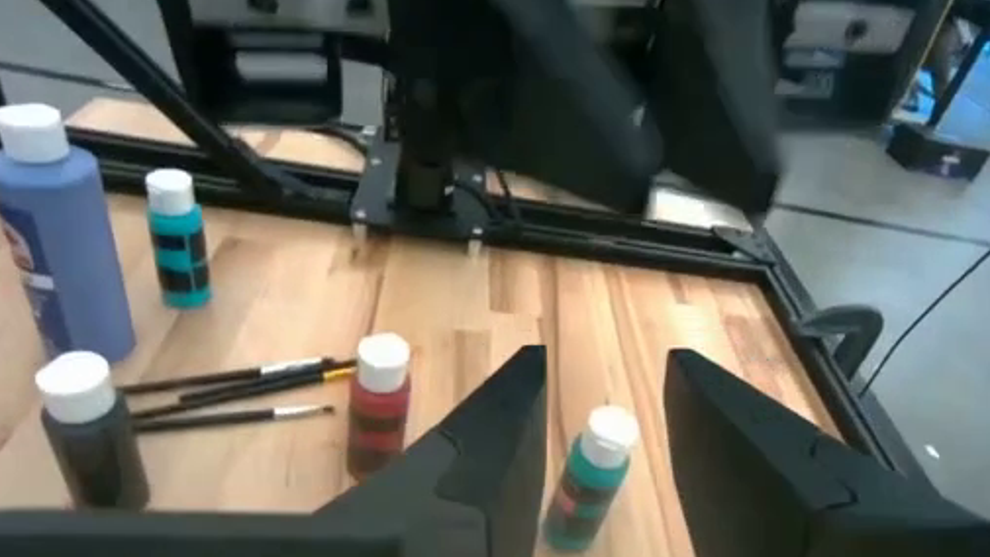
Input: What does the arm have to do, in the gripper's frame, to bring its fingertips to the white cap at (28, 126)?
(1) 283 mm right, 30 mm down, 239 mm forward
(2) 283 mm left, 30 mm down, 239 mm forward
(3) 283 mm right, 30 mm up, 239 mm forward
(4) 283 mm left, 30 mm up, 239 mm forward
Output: (4) 283 mm left, 30 mm up, 239 mm forward
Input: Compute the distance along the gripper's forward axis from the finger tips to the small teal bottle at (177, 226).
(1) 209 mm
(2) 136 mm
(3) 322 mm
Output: (3) 322 mm
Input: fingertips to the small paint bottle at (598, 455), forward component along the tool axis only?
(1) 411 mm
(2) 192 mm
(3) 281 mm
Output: (2) 192 mm
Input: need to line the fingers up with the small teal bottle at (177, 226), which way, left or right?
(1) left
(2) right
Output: (1) left
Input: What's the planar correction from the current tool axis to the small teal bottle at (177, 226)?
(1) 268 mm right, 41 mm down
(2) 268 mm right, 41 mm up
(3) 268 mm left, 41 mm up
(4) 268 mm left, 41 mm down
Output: (4) 268 mm left, 41 mm down
